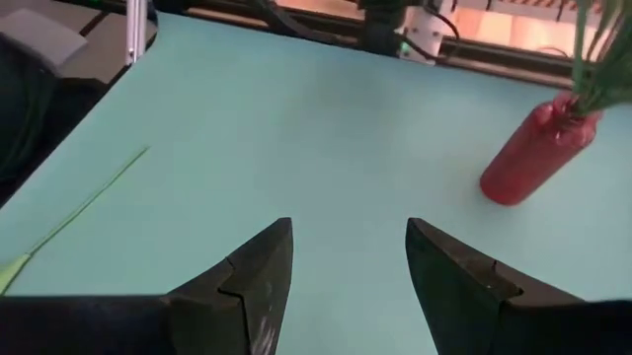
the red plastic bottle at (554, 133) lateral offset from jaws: 7.3 inches right
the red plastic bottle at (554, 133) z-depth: 10.5 inches
